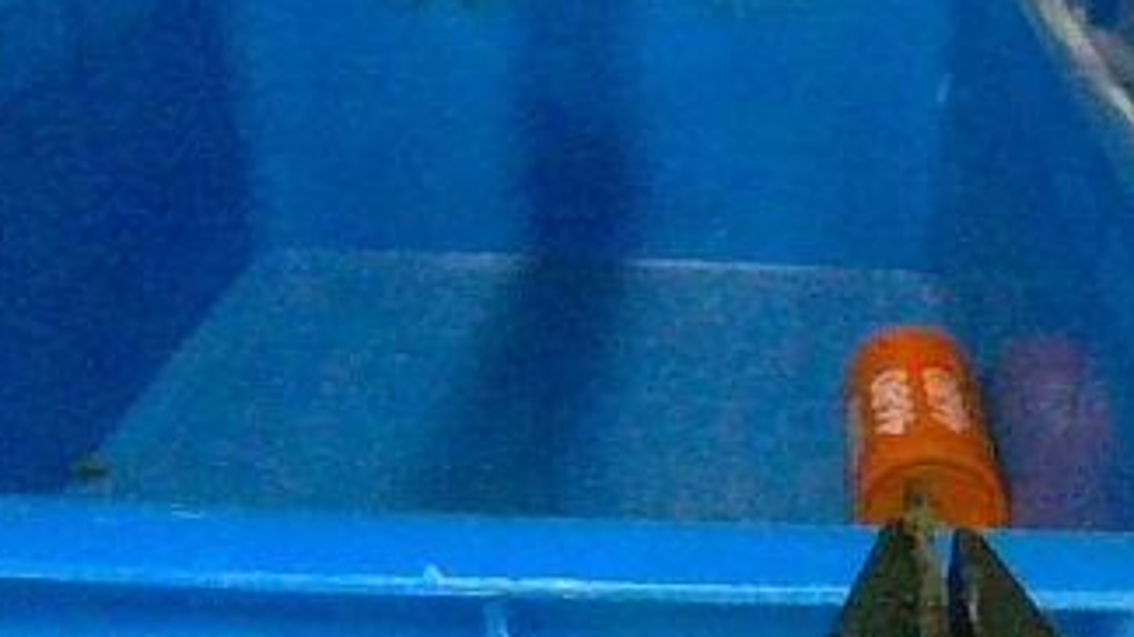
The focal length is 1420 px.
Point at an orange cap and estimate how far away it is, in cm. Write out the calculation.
Pixel: (918, 418)
Edges: (847, 432), (983, 424)
Size in pixels = √((983 - 847)² + (432 - 424)²) = 136 px
Actual size ≈ 4.3 cm
Distance = focal length × actual size / size in pixels = 1420 × 4.3 / 136 = 44.9 cm
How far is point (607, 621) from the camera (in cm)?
17.9
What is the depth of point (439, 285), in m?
0.596
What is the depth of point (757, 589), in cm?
16.7
